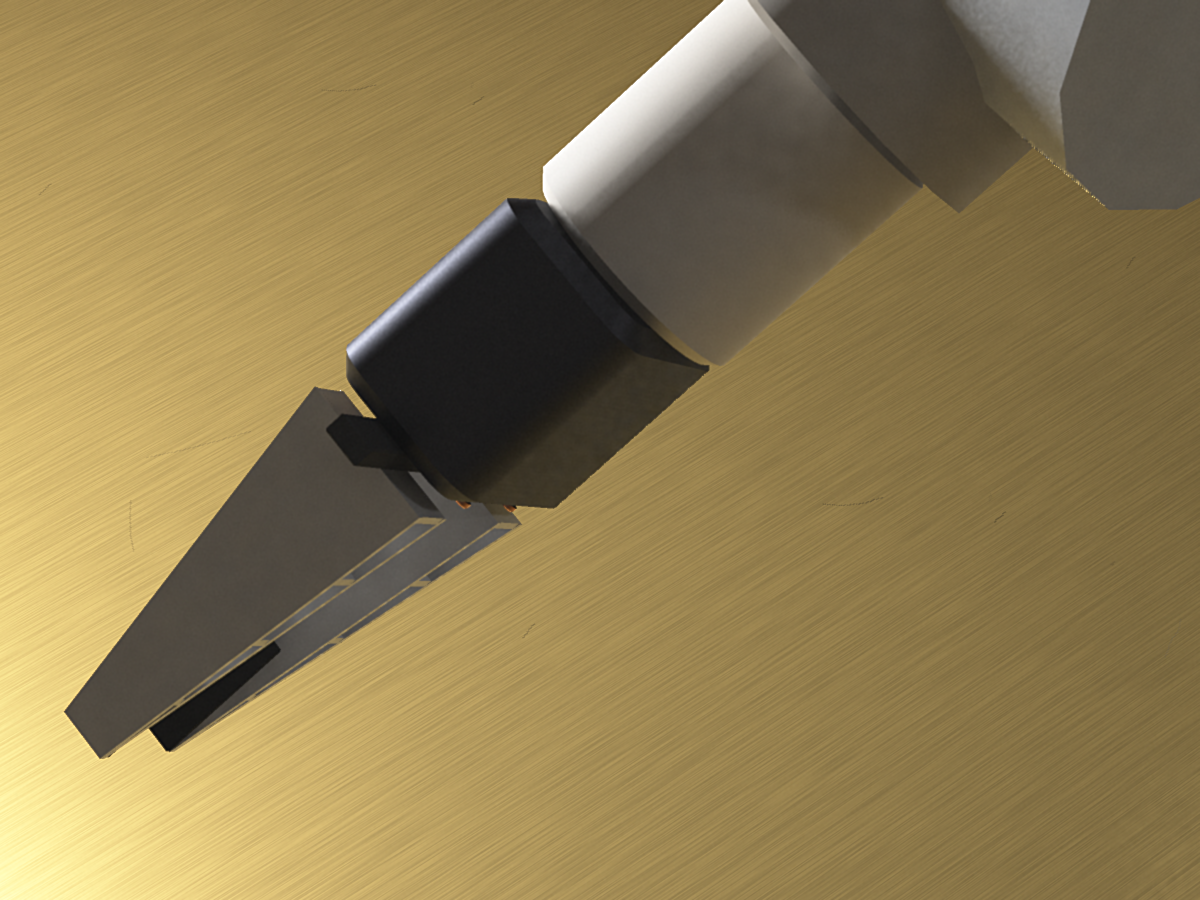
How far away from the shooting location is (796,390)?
1.44m

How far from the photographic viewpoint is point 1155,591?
1.36 m

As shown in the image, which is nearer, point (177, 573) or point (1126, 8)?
point (1126, 8)

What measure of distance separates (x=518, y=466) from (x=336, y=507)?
0.04 metres

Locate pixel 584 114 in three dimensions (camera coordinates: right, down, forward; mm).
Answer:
(-7, -145, 1554)

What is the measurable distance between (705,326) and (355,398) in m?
0.63

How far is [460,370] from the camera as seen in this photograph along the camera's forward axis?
80.6 cm

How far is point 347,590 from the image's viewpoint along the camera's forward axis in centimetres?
87.4

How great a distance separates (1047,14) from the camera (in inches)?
29.59

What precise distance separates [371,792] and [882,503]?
0.788 ft

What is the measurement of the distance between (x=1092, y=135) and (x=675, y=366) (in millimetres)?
119

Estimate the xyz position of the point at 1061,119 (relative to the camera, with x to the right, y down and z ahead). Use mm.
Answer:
(98, -70, 761)

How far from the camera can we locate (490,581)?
4.466 ft

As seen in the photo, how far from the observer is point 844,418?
56.09 inches

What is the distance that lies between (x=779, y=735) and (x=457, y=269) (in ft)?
1.74

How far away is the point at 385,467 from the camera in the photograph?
2.668 feet

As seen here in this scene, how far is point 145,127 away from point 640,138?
2.515ft

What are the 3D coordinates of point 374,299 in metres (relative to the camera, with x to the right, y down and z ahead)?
(-0.092, -0.061, 1.470)

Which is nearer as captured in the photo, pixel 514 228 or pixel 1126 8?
pixel 1126 8

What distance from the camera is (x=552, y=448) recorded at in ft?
2.69
